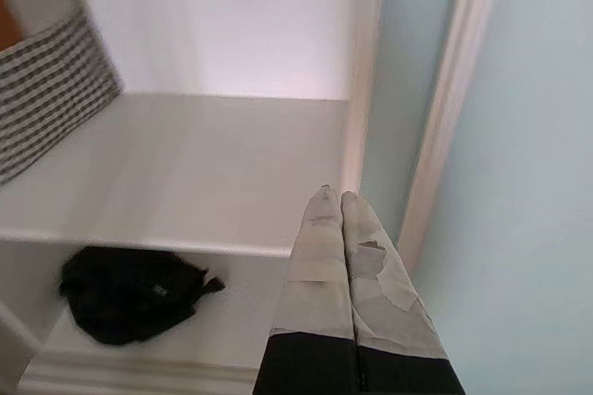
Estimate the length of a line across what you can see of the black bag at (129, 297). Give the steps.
Physical span ≈ 35.4 cm
Edge pixels: (60, 292), (195, 302)
Span in pixels = sqrt((195 - 60)^2 + (302 - 292)^2) = 135 px
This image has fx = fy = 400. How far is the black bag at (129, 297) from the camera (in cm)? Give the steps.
Distance = focal length * physical span / span in pixels = 400 * 35.4 / 135 = 104.9 cm
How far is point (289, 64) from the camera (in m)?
0.88
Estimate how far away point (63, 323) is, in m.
1.05
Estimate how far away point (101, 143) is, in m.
0.82
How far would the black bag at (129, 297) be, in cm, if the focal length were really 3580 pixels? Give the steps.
Distance = focal length * physical span / span in pixels = 3580 * 35.4 / 135 = 938.8 cm
